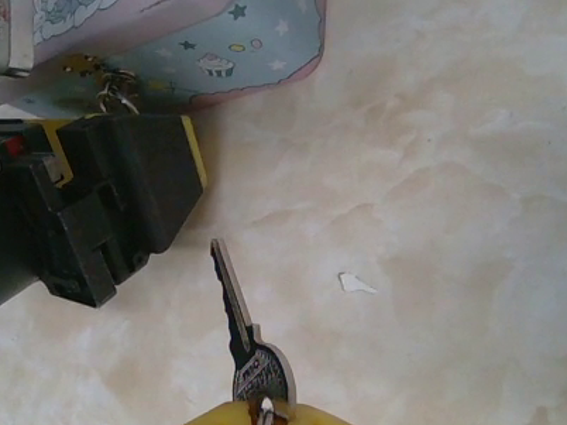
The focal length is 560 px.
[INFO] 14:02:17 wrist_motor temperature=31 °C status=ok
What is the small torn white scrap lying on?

On the pale, mottled beige surface.

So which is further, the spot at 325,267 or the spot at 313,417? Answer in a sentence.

The spot at 325,267 sits farther back.

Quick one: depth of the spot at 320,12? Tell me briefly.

Estimated at 236 mm.

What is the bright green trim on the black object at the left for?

The trim is yellow, not green; its purpose isn't clear.

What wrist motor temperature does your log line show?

The log line shows a wrist motor temperature of 31 °C.

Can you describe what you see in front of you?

A metal key lies on a mottled beige surface, with its head beside something yellow at the bottom edge. To the left is a black and yellow object, and behind it is a pastel case decorated with stars and a cupcake. A small white scrap lies by itself to the right of the key.

